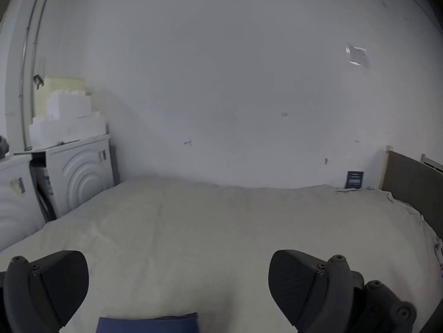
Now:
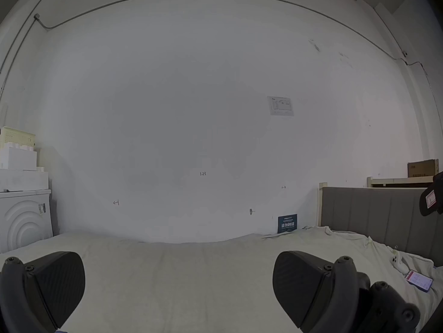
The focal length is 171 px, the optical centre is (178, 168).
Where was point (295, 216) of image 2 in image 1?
[361, 174]
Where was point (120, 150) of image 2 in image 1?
[190, 85]
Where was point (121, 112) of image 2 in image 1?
[188, 43]
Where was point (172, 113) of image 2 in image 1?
[248, 45]
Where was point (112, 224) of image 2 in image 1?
[183, 166]
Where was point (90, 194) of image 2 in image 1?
[157, 134]
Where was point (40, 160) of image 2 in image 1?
[94, 105]
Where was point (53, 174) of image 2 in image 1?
[110, 118]
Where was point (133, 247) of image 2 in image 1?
[211, 191]
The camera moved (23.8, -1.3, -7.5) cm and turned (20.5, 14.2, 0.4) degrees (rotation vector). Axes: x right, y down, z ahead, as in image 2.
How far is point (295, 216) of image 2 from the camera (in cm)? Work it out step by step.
Match in image 1: (361, 174)
Lens distortion: too large to triangulate
Estimated depth ~ 107.6 cm
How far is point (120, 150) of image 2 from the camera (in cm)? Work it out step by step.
Match in image 1: (190, 85)
Lens distortion: too large to triangulate
Estimated depth ~ 122.6 cm
